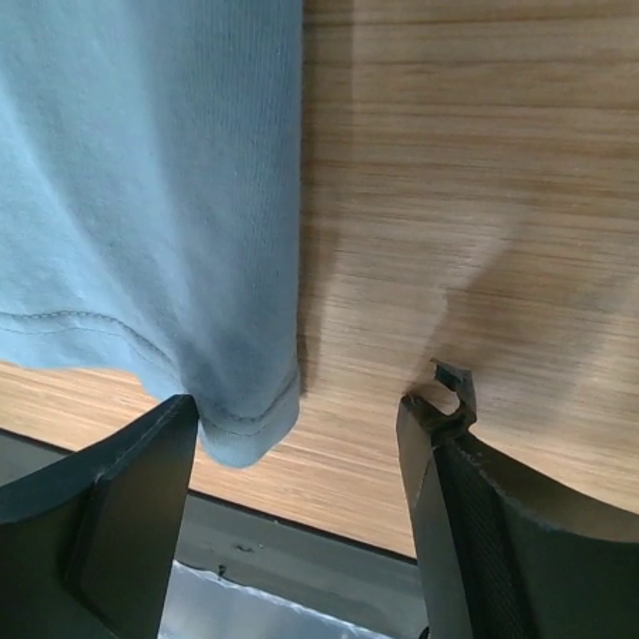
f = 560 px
the cloth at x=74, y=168 side relative to gripper (left/right)	Left
range to the cloth	12 centimetres
